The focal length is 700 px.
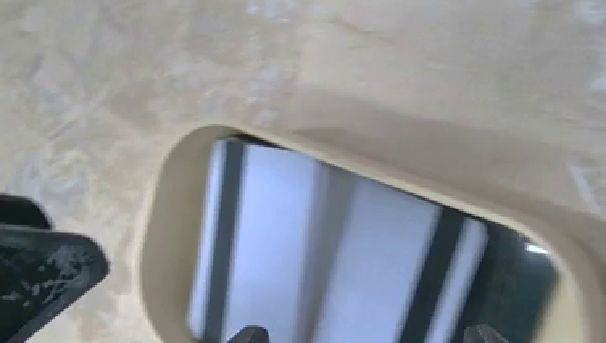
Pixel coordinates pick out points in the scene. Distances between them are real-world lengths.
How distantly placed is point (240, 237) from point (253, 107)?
6.7 cm

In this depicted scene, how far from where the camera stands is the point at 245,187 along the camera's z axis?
0.292 m

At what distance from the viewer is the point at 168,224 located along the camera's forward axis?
0.306 m

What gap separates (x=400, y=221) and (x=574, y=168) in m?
0.066

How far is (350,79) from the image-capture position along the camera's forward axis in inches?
11.77

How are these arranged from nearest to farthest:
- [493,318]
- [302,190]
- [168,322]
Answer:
[493,318] → [302,190] → [168,322]

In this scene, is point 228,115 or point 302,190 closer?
point 302,190

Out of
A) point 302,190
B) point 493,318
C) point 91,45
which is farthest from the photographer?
point 91,45

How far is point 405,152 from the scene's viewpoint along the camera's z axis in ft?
0.924

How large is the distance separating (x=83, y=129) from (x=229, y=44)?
111 millimetres

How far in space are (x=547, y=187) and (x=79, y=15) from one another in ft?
0.907

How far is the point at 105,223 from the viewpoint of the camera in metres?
0.387

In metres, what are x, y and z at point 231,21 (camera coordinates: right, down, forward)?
(-0.032, -0.068, 0.340)

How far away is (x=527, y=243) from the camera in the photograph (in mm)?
236

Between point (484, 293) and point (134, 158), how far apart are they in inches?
8.14

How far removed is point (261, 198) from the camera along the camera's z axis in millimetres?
287

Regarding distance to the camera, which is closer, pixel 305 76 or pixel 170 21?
pixel 305 76

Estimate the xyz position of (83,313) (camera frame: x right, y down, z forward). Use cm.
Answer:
(-12.2, 7.9, 39.5)

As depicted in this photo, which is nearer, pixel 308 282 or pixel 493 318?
pixel 493 318

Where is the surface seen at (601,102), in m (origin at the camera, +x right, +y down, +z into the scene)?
(0.103, -0.024, 0.237)

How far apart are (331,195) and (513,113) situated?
2.93 inches

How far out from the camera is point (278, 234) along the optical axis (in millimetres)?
282

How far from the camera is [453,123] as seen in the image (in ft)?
0.884
